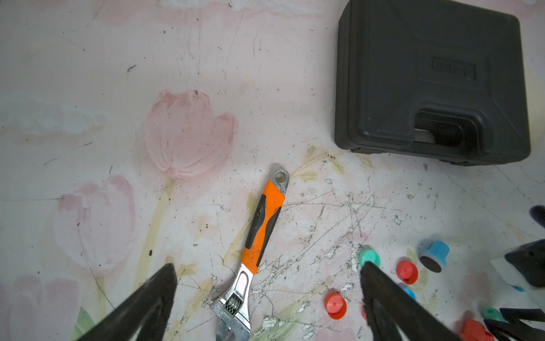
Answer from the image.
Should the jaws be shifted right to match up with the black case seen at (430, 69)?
yes

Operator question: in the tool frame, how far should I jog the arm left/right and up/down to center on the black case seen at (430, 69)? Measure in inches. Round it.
right by 7 inches, then up by 3 inches

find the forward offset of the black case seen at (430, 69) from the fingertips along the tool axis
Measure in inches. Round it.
7 inches

